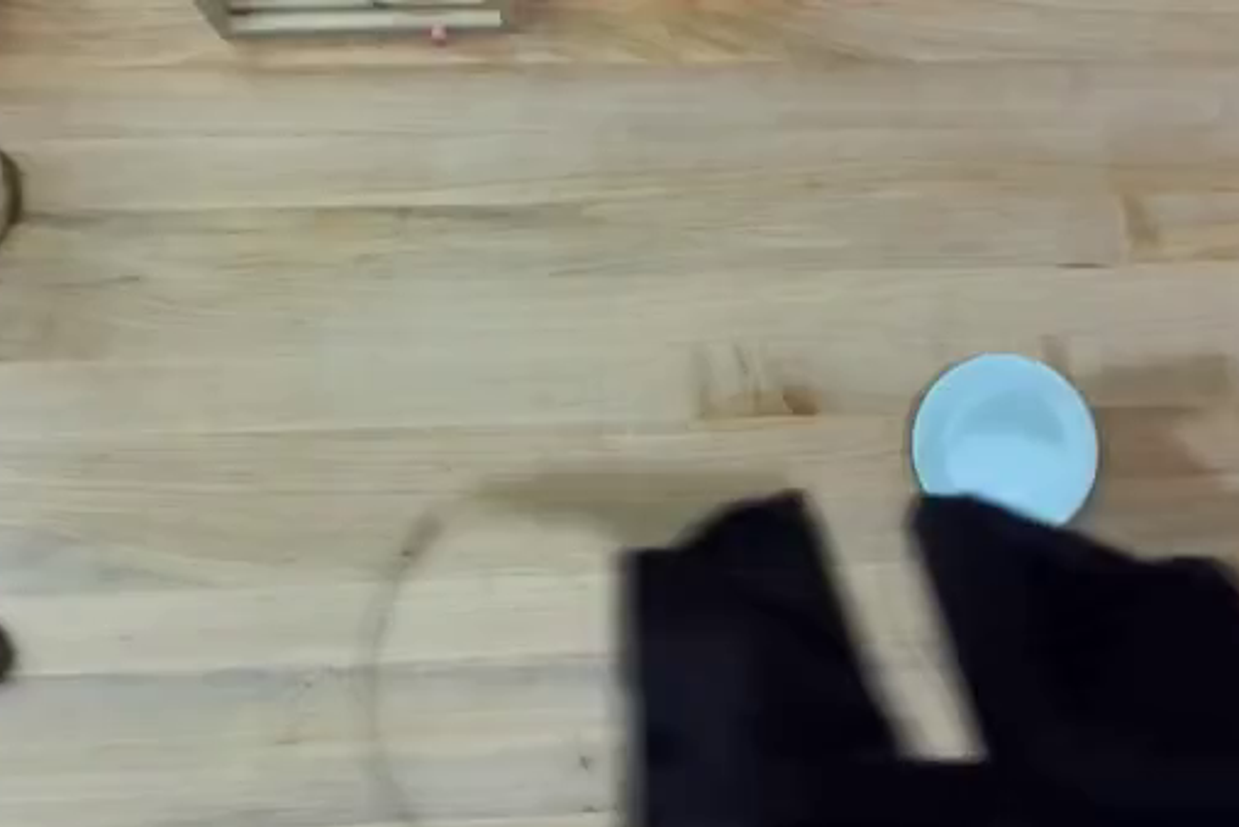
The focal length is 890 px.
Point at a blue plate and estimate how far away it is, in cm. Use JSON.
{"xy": [1003, 437], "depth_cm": 54.7}
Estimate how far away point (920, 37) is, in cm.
57.6
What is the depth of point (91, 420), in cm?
52.8
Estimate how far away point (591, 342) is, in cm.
54.6
